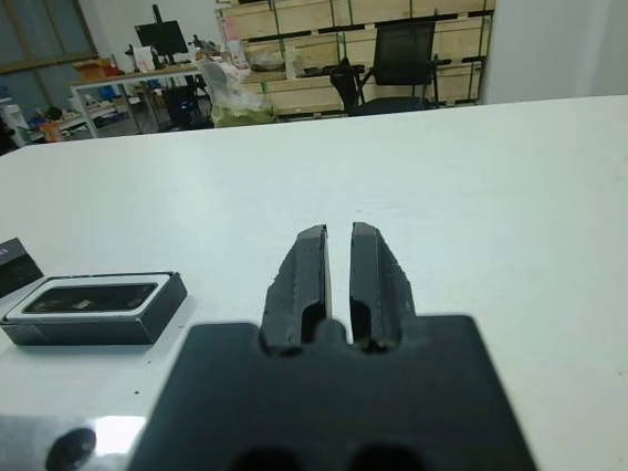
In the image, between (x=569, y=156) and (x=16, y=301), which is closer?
(x=16, y=301)

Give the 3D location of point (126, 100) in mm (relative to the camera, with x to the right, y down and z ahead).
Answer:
(-2159, -1564, 4014)

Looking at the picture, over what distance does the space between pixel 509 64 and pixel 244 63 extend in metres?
2.01

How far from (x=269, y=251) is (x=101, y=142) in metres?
0.65

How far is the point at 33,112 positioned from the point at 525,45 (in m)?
5.03

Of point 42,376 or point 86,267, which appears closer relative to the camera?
point 42,376

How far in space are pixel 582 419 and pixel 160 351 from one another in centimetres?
22.4

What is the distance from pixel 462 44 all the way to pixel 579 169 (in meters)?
2.53

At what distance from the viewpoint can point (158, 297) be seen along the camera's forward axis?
0.22 metres

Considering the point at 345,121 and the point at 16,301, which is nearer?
the point at 16,301

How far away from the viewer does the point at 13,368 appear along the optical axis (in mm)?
212

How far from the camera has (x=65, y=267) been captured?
312mm

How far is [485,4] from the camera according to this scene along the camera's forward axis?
2.19 metres

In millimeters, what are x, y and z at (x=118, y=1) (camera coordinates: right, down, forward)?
(-2328, -2797, 4130)

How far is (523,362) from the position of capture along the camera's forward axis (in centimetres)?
15.9

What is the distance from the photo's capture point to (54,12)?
4160mm

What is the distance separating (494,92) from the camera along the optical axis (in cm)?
229.4

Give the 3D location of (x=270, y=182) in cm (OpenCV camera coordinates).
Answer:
(-5.4, -6.5, 41.8)

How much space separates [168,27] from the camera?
3.57 metres

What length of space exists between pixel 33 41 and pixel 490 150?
541.6 cm

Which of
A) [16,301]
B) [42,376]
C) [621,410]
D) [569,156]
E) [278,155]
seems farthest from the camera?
[278,155]

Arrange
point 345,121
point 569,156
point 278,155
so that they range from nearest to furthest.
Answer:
point 569,156 < point 278,155 < point 345,121

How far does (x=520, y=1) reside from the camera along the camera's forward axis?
6.593 feet
